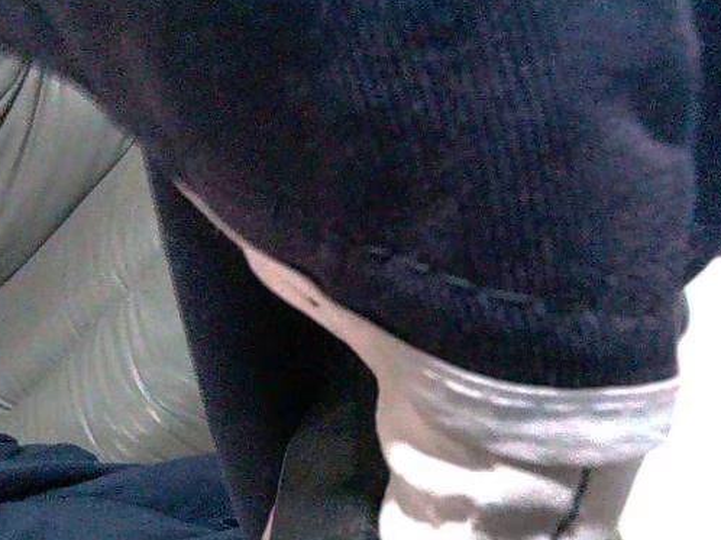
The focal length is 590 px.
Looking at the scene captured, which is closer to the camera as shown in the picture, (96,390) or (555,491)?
(555,491)

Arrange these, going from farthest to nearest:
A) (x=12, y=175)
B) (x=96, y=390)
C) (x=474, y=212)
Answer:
(x=12, y=175)
(x=96, y=390)
(x=474, y=212)

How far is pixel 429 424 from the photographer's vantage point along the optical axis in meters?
0.054

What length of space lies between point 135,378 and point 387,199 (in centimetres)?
58.8

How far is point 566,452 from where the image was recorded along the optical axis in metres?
0.052

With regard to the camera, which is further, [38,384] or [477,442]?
[38,384]

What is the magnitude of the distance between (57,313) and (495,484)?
0.780 meters

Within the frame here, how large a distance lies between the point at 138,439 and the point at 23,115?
19.94 inches

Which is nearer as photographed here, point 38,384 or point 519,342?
point 519,342

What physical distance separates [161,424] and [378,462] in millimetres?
563

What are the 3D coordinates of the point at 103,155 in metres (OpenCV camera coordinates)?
(-0.366, -0.163, 0.847)

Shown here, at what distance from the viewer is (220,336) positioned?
7.9 cm

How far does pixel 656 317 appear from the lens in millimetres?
53

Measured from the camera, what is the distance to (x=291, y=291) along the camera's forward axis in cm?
5.9

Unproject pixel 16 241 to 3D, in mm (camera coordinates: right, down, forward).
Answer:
(-493, -41, 850)

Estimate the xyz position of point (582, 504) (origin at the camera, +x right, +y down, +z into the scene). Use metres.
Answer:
(0.021, 0.022, 0.054)

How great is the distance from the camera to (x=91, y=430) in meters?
0.586

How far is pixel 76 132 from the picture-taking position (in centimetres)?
82.9

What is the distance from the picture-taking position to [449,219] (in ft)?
0.171

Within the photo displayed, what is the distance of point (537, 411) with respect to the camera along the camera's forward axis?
0.052 metres

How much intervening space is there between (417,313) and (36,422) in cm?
70.5

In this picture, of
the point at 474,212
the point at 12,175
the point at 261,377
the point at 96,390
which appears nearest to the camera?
the point at 474,212
